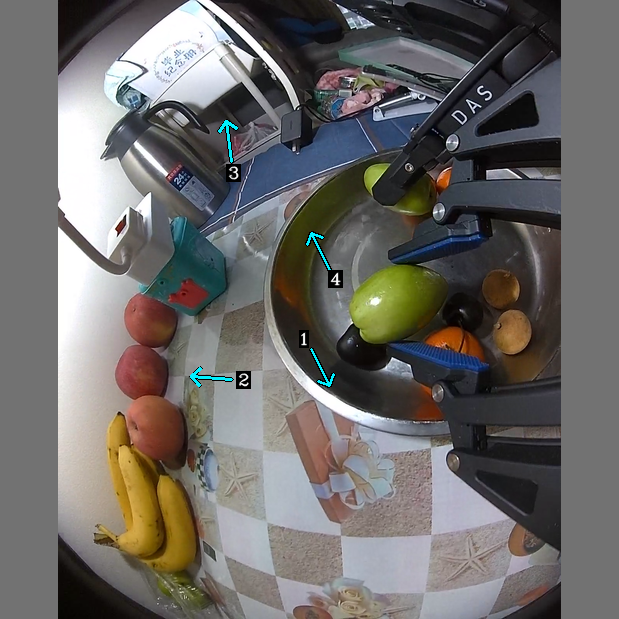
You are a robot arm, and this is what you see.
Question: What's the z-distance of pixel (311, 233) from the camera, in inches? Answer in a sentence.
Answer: Pixel (311, 233) sits about 8.0 inches away.

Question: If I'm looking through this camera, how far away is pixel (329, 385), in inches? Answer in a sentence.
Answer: It's roughly 5.0 inches from the lens.

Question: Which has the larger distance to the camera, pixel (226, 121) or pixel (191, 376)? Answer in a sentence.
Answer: I'd go with pixel (226, 121).

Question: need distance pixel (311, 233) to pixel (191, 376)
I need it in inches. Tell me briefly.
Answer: About 7.7 inches apart.

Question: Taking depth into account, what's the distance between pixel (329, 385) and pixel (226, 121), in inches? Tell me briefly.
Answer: approx 33.8 inches

